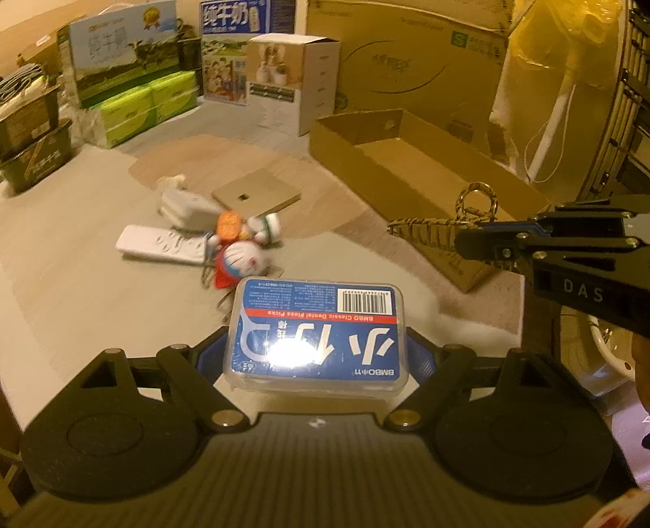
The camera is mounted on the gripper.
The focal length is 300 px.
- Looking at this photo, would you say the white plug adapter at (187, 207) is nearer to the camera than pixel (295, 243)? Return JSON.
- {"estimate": true}
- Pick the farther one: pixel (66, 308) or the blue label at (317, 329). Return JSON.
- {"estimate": "pixel (66, 308)"}
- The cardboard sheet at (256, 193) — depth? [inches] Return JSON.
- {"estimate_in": 15.2}
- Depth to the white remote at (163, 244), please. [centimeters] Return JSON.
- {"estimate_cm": 30.1}
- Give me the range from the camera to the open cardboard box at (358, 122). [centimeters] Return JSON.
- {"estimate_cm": 49.5}
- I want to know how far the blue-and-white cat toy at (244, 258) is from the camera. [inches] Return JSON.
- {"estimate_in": 9.5}
